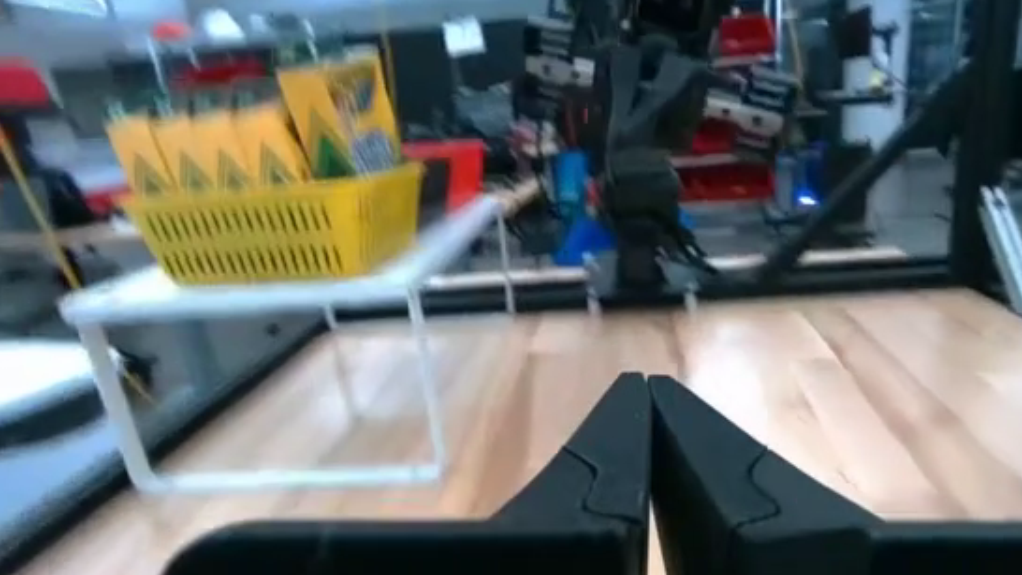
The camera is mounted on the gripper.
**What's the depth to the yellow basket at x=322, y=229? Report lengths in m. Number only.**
0.35

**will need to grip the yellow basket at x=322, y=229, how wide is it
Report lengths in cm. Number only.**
6

